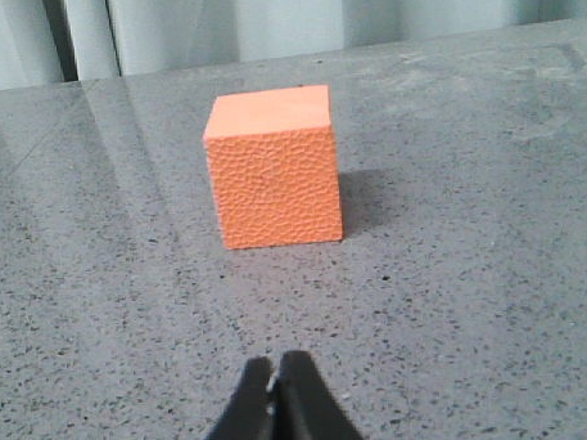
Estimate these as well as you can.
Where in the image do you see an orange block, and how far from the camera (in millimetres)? <271, 183>, 293 mm
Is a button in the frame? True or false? false
